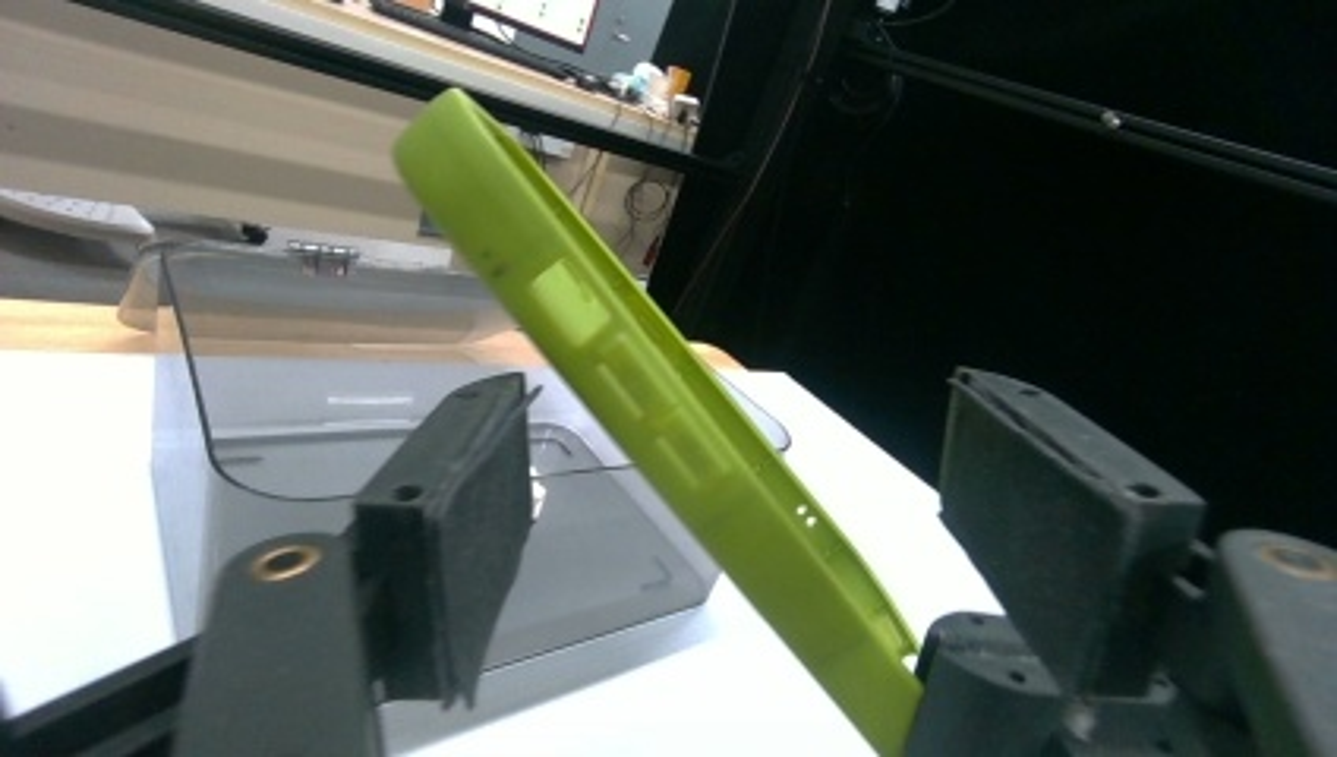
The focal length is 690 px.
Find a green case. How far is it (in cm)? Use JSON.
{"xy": [619, 354], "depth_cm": 9.3}
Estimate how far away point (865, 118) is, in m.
1.444
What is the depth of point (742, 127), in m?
1.446
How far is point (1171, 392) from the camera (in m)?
1.047
